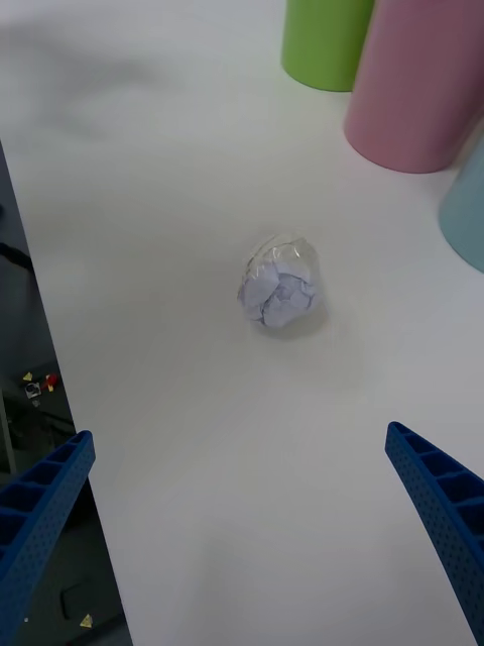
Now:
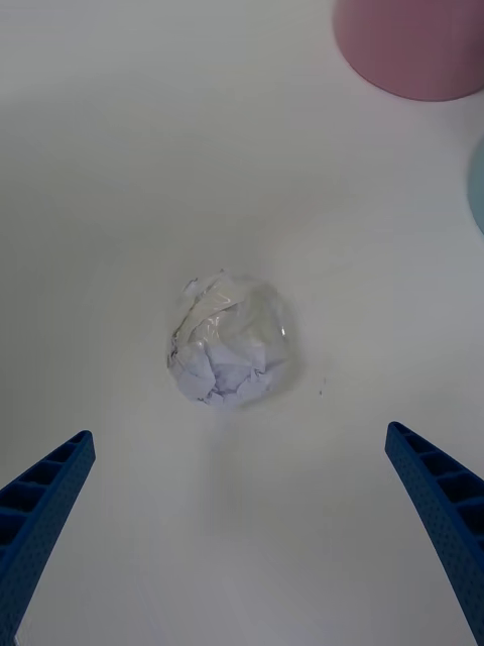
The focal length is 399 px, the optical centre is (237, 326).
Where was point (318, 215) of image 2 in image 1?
[338, 228]
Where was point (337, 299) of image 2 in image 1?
[352, 279]
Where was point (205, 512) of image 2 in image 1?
[253, 411]
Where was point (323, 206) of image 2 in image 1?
[341, 224]
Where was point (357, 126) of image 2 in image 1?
[363, 182]
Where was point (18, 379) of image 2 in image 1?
[115, 309]
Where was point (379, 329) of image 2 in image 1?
[383, 300]
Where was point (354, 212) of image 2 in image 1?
[363, 229]
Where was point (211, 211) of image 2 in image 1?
[263, 220]
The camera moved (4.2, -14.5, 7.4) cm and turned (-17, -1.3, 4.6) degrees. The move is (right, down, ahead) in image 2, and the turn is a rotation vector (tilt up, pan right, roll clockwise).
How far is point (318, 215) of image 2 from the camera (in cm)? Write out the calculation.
In image 1: (338, 228)
Lens distortion: small
Corrected for the turn = (338, 228) rotated by (17, 1.3, -4.6) degrees = (347, 77)
Shift in y = 77 - 215 = -138 px
Pixels from centre = 77 - 326 = -249 px
Depth = (focal length × move down - pixels from centre × move ahead) / shift = (399 × (-14.5) - (-249) × 7.4) / (-138) = (-5785.5 - (-1842.6)) / (-138) = -3942.9 / (-138) = 28.6 cm
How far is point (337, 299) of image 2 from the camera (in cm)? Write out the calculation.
In image 1: (352, 279)
Lens distortion: small
Corrected for the turn = (352, 279) rotated by (17, 1.3, -4.6) degrees = (363, 139)
Shift in y = 139 - 299 = -160 px
Pixels from centre = 139 - 326 = -187 px
Depth = (focal length × move down - pixels from centre × move ahead) / shift = (399 × (-14.5) - (-187) × 7.4) / (-160) = (-5785.5 - (-1383.8)) / (-160) = -4401.7 / (-160) = 27.5 cm
